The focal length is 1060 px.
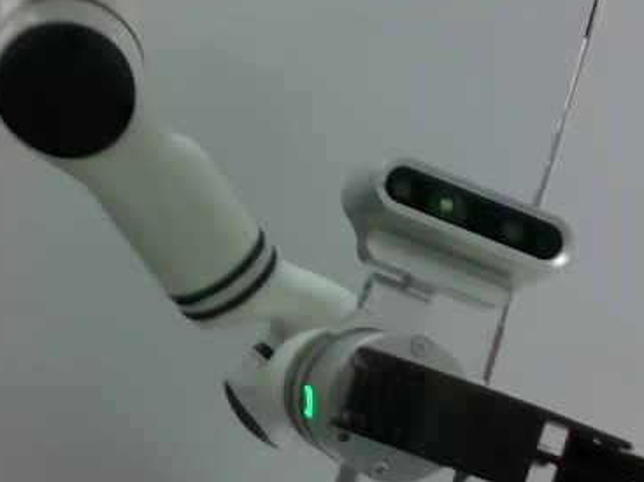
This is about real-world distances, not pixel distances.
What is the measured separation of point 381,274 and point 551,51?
353 mm

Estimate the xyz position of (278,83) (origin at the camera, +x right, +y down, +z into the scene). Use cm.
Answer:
(-3.3, -11.7, 78.8)

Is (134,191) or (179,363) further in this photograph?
(179,363)

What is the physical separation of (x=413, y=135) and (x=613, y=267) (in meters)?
0.173

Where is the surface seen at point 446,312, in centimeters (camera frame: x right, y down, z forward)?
(9.4, 5.4, 80.6)

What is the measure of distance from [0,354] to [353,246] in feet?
0.968

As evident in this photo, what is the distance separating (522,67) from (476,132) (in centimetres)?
5.5

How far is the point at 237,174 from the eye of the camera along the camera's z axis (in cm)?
80.3

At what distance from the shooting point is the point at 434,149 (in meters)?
0.783

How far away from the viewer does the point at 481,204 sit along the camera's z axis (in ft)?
1.542

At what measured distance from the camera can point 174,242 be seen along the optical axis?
1.516ft

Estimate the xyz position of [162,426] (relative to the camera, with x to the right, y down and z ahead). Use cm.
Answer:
(-12.6, 14.7, 83.0)

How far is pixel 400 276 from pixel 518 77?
1.114 ft

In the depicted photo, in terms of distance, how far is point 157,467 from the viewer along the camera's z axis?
0.833m

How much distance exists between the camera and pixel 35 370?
32.77 inches

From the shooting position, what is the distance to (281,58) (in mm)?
786

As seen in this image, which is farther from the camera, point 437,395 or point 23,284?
point 23,284

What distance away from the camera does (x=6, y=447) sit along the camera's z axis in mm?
841

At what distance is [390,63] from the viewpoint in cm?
77.9

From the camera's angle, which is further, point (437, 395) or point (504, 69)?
point (504, 69)

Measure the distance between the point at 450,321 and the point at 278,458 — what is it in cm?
17.2
